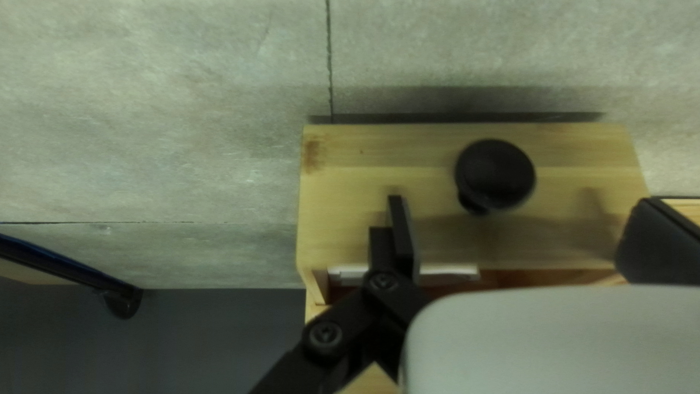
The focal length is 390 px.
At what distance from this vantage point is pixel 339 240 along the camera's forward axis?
16.1 cm

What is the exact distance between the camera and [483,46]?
157mm

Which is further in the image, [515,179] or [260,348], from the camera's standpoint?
[260,348]

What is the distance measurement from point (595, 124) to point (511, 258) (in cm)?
8.2

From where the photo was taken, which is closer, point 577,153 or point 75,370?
point 577,153

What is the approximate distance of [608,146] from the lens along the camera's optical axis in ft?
0.59

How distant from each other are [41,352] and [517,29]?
77.1cm

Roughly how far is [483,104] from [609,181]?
65mm

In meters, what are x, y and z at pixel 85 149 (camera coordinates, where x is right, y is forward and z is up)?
(-0.154, 0.228, 0.029)

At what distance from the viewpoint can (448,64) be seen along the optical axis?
16.5cm

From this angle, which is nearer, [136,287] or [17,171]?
[17,171]

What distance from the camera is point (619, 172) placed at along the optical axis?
0.17 meters

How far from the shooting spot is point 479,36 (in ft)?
0.50

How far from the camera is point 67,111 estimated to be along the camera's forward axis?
19.5cm

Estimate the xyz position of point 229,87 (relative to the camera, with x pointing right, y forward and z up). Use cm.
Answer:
(-5.5, 17.8, 5.1)

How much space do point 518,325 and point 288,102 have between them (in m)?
0.15

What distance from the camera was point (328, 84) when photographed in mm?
176
